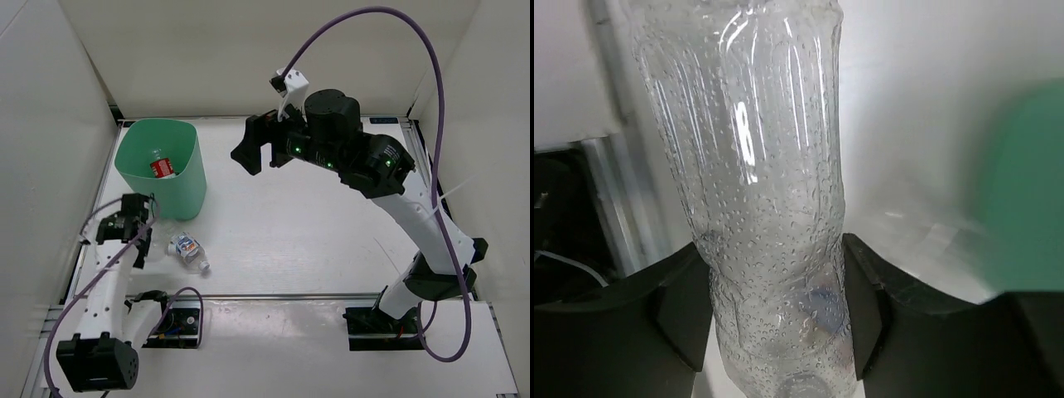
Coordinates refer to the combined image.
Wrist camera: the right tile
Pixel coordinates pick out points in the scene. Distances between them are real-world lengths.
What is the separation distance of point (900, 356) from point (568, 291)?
0.714 feet

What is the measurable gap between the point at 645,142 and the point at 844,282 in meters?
0.172

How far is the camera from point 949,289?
12.16 inches

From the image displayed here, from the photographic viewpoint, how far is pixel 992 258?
0.236 metres

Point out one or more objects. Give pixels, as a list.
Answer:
- unlabelled clear bottle (766,191)

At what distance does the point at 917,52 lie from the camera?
23.1cm

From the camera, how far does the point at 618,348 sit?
2.46 inches

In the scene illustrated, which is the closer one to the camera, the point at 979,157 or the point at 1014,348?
the point at 1014,348

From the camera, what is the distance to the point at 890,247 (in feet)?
0.927

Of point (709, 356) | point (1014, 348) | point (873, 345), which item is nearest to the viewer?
point (1014, 348)

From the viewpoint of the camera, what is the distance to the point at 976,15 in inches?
8.99

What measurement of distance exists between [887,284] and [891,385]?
0.077ft

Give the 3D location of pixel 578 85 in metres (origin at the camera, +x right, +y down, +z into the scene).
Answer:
(-0.136, -0.074, 0.204)

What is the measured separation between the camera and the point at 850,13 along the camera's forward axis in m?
0.216

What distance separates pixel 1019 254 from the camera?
0.693ft

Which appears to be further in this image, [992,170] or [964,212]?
[964,212]

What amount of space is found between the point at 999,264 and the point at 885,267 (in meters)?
0.179

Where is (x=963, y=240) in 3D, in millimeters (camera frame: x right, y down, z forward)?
(144, 32, 273)
